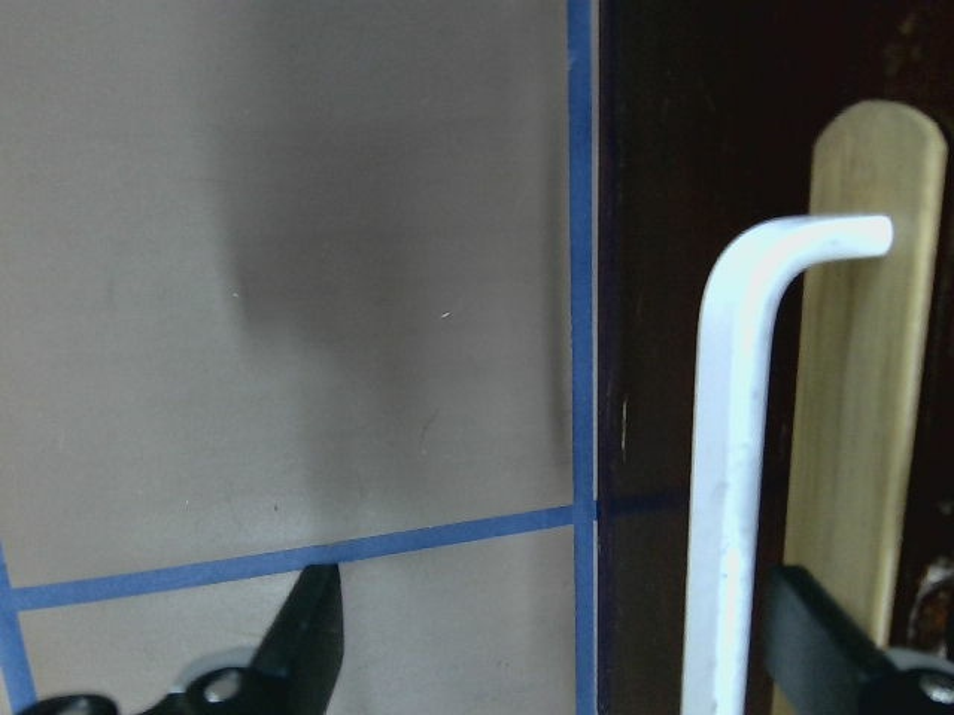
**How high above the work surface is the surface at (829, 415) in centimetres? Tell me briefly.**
Its height is 15.1 cm.

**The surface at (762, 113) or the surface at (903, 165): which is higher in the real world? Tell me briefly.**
It's the surface at (903, 165).

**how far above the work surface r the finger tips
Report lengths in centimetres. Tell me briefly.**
The tips are 13.9 cm up.

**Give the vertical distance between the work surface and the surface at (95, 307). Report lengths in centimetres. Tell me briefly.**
It's 0.0 cm up.

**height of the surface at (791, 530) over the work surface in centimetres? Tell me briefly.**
Its height is 14.3 cm.

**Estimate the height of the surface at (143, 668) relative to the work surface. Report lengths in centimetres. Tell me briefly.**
Its height is 0.0 cm.

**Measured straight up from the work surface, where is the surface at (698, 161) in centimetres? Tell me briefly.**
Its height is 6.7 cm.

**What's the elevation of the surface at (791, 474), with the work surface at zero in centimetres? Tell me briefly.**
Its height is 14.1 cm.

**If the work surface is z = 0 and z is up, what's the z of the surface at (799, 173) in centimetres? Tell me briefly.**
Its height is 11.0 cm.

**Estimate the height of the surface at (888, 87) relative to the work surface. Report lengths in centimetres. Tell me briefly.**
It's 13.9 cm up.

